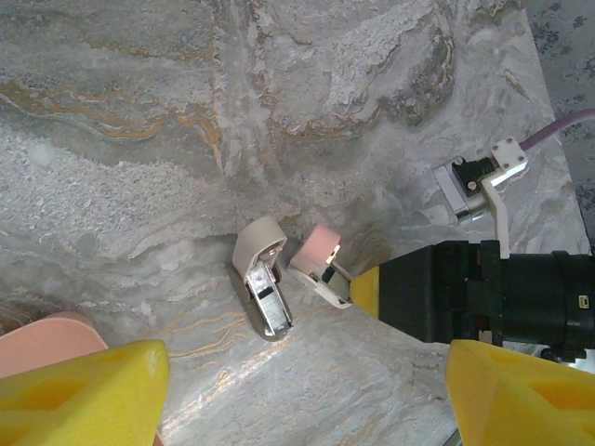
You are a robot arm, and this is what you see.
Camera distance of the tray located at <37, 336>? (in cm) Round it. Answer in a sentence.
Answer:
As far as I can tell, the tray located at <37, 336> is 20 centimetres from the camera.
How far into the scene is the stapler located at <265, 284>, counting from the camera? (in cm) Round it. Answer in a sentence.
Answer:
The stapler located at <265, 284> appears at a camera distance of 24 centimetres.
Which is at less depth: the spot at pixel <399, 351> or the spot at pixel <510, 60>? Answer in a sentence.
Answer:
The spot at pixel <399, 351> and the spot at pixel <510, 60> differ in depth, and the closer of them is the spot at pixel <399, 351>.
